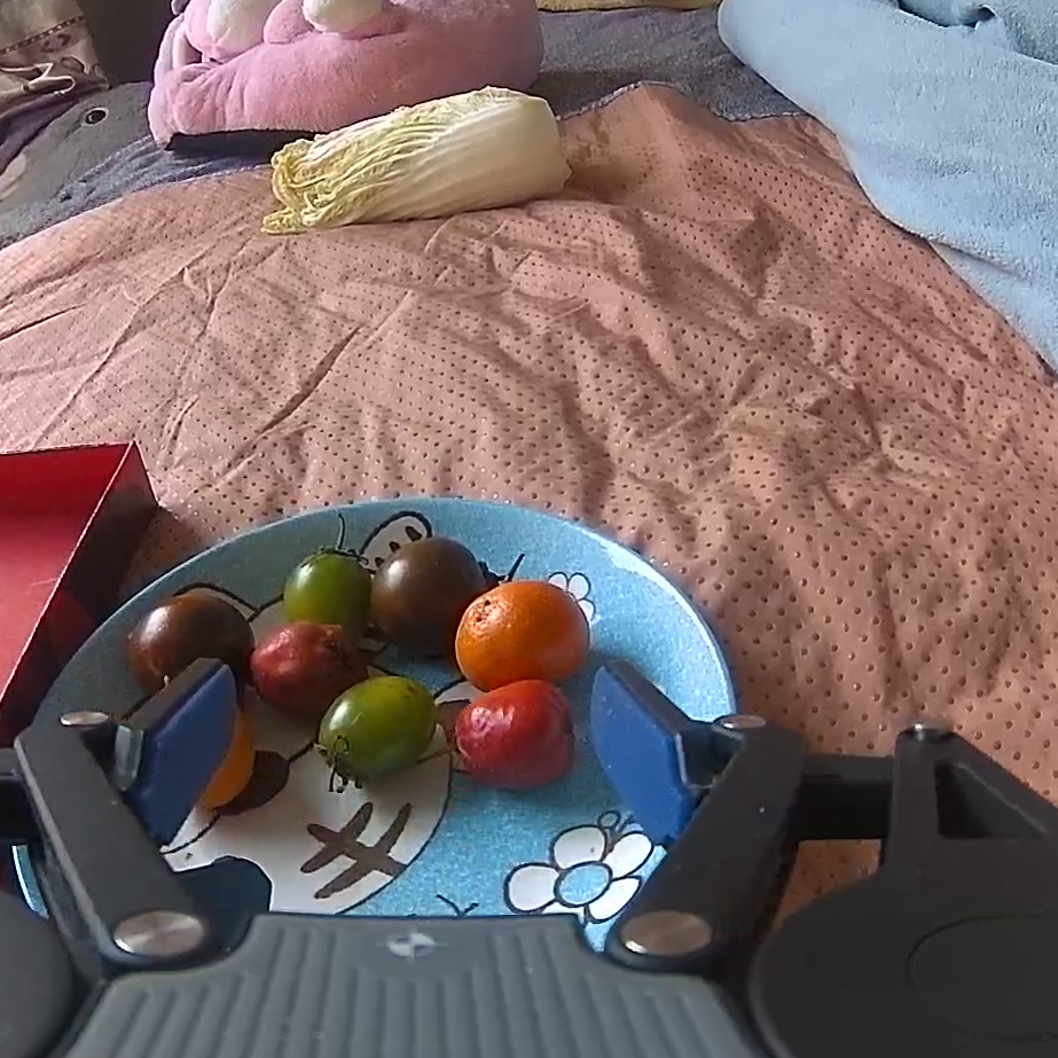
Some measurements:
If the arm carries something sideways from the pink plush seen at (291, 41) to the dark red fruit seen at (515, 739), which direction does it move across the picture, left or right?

right

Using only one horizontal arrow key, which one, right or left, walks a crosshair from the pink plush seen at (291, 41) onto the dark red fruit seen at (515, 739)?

right

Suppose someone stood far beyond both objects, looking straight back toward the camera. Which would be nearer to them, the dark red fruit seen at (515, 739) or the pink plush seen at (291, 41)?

the pink plush

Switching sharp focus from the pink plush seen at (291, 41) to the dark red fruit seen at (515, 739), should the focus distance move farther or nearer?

nearer

